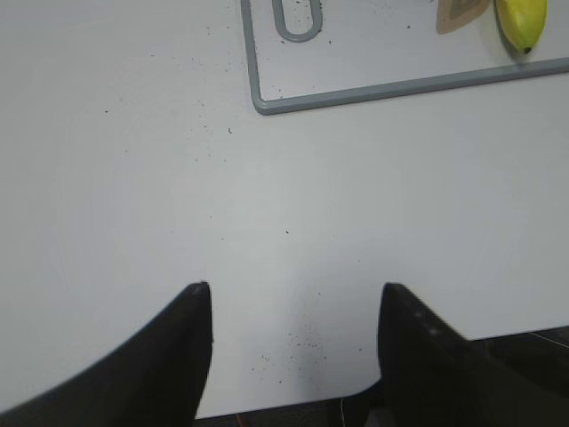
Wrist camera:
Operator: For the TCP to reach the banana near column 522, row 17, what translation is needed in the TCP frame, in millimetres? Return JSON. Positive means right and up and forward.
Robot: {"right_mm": 172, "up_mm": 84, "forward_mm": 256}
